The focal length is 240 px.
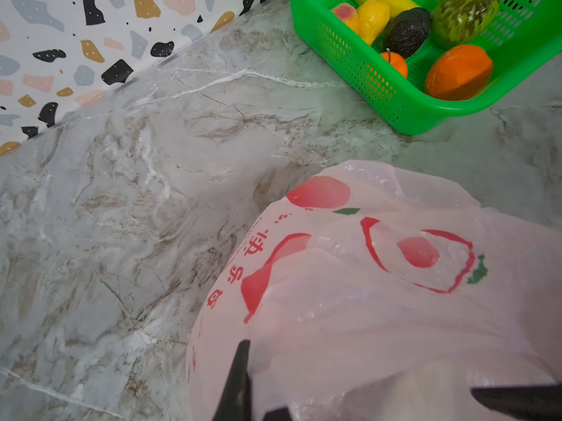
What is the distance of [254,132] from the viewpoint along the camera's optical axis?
39.6cm

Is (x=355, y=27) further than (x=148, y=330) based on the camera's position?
Yes

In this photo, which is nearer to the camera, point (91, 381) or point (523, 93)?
point (91, 381)

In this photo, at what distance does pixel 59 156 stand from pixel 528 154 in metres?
0.745

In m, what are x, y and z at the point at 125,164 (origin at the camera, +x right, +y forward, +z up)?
(-0.270, 0.383, 0.073)

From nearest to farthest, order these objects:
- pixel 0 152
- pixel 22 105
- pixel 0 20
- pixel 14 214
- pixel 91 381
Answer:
1. pixel 91 381
2. pixel 0 20
3. pixel 14 214
4. pixel 22 105
5. pixel 0 152

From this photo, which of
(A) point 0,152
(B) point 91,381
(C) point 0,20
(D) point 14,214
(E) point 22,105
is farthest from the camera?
(A) point 0,152

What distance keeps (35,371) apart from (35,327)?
5.5 centimetres

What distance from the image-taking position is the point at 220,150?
38.7 centimetres

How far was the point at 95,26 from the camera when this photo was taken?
0.378 m

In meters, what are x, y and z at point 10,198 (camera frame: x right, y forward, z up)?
(-0.480, 0.367, 0.021)

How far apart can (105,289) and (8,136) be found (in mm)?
366

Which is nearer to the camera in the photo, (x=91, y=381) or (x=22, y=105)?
(x=91, y=381)

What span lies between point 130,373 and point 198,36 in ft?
1.899

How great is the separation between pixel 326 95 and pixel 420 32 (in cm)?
14.2

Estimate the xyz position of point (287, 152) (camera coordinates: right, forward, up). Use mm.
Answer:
(7, 383, 85)

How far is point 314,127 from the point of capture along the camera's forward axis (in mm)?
396

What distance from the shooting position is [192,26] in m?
0.472

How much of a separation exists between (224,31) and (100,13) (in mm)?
211

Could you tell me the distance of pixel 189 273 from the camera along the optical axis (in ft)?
1.065

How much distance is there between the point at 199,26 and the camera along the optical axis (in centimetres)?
47.9

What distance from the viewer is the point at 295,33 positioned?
46.1 centimetres

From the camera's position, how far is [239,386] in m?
0.067
